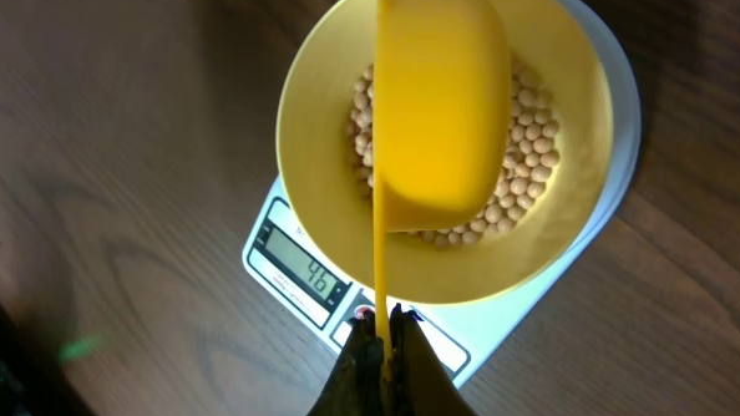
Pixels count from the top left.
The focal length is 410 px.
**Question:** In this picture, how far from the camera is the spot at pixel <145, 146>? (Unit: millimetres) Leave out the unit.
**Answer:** 307

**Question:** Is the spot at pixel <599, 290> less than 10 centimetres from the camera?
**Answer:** No

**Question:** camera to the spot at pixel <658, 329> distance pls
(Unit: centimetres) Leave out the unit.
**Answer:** 19.1

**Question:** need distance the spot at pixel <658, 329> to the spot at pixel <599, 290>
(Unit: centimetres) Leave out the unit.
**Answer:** 3.1

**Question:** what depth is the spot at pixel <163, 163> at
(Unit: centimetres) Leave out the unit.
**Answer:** 30.2

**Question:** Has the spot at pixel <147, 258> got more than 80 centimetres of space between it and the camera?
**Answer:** No

